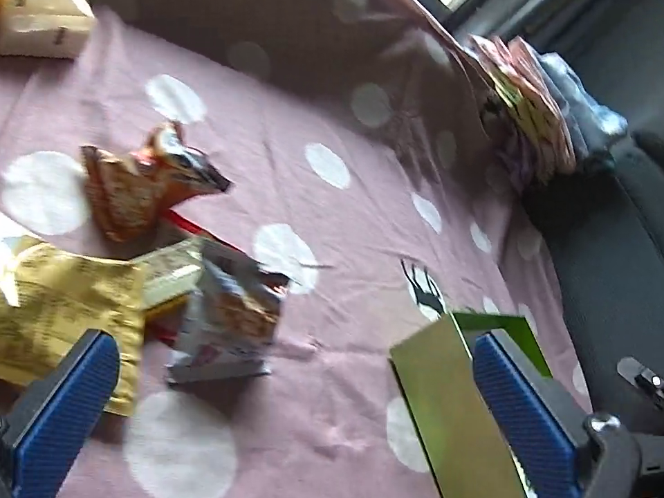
With fake shallow focus locked on the nearest part of the scene, which of the white tissue pack or the large yellow packet located at (21, 306) would look crisper?
Answer: the large yellow packet
Would a robot that believes the large yellow packet located at (21, 306) is further right than the orange-brown packet located at (146, 190) in this view be mistaken?
Answer: yes
If this photo were rotated 90 degrees clockwise, would the white tissue pack end up nearer the top or bottom?
Answer: top
Would the NumPy slice img[:, img.shape[1] // 2:] include the white tissue pack?
Answer: no
To hold on to the large yellow packet located at (21, 306) with a single half-width crop, which side should I cut away, left or right?
Answer: right
Scanning upward from the bottom edge of the image, which of the white tissue pack or the orange-brown packet located at (146, 190) do you hit last?
Answer: the white tissue pack
